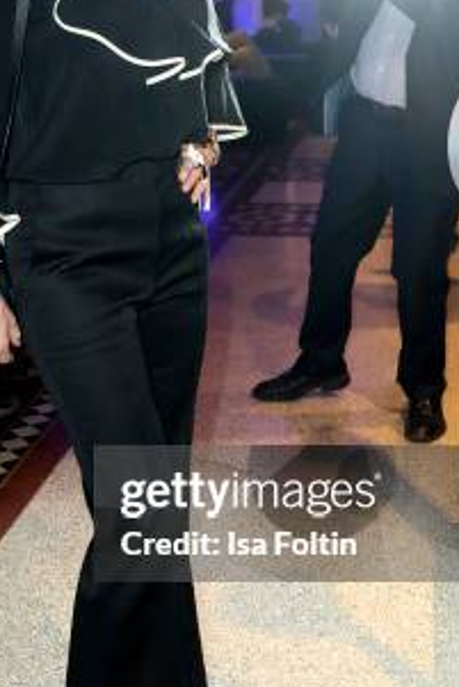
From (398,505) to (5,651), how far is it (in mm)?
1186

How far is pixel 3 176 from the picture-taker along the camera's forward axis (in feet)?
6.25

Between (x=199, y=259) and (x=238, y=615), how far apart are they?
1.15 meters

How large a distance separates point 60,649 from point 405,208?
5.66ft

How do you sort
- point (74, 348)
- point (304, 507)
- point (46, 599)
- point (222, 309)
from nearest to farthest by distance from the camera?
point (74, 348)
point (46, 599)
point (304, 507)
point (222, 309)

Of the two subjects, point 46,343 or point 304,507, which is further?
point 304,507

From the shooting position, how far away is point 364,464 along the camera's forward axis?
3.84 metres

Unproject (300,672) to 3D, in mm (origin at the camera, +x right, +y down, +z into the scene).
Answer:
(142, 663, 2729)

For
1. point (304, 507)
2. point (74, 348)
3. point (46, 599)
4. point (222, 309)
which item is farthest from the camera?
point (222, 309)

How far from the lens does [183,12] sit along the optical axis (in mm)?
2032

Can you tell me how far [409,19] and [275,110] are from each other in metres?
6.58

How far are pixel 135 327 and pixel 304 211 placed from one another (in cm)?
590

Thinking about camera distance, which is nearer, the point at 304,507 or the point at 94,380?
the point at 94,380

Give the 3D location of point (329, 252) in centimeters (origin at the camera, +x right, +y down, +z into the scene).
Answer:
(31, -29, 417)

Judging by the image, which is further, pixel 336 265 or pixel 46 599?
pixel 336 265

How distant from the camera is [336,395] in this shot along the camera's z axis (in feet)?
14.5

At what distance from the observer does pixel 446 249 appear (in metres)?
3.93

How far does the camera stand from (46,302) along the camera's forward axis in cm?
192

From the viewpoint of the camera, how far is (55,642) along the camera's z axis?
2.86m

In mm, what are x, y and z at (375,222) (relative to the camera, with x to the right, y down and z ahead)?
(455, -377, 4150)

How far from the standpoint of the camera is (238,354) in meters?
4.92

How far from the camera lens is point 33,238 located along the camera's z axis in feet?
6.31

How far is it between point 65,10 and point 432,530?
6.33ft
